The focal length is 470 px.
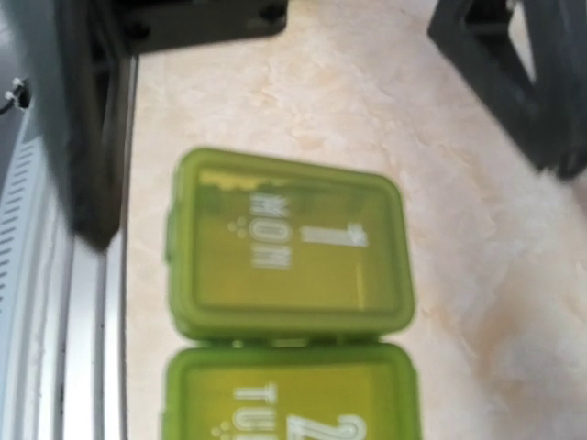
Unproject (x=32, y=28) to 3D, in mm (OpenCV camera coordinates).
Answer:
(-43, -32, 69)

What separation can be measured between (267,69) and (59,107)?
0.34m

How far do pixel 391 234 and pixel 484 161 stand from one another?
23.2cm

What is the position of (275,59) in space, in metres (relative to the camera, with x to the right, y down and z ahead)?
(-0.012, -0.140, 0.393)

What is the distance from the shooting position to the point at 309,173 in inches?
3.23

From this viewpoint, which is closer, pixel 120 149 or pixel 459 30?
pixel 120 149

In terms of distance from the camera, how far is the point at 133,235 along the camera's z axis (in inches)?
12.56

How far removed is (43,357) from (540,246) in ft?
1.02

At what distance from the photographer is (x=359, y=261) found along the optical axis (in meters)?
0.08

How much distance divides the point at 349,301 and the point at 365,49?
34.0 cm

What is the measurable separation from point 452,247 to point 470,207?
0.099ft

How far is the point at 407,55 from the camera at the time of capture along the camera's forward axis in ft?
1.17

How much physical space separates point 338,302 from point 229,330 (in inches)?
0.72

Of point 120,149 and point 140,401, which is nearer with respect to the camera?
point 120,149

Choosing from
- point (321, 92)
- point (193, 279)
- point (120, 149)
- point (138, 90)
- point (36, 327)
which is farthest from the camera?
point (138, 90)

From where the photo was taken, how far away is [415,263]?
257 mm

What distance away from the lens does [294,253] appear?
7.8 centimetres

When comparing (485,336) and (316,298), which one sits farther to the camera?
(485,336)

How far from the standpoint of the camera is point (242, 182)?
8.1cm

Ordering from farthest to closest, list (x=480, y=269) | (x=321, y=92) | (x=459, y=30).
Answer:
(x=321, y=92), (x=480, y=269), (x=459, y=30)

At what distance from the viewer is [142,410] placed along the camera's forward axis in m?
0.25

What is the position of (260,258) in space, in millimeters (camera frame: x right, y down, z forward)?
(-5, 6, 76)

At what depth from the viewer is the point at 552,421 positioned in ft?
0.64
